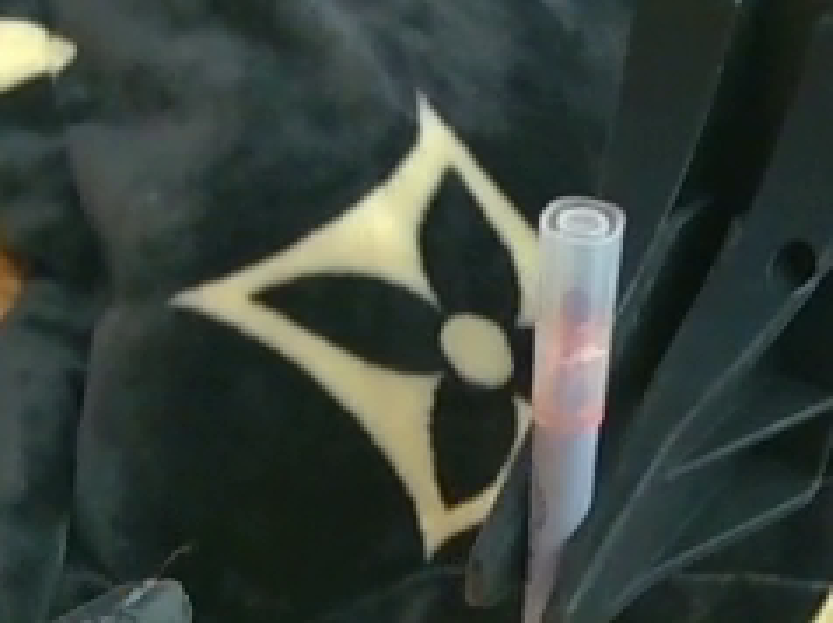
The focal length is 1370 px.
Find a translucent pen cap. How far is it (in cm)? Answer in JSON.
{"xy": [579, 236], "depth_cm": 20.9}
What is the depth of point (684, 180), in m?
0.25
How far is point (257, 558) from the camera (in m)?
0.40
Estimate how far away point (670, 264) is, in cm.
25.6
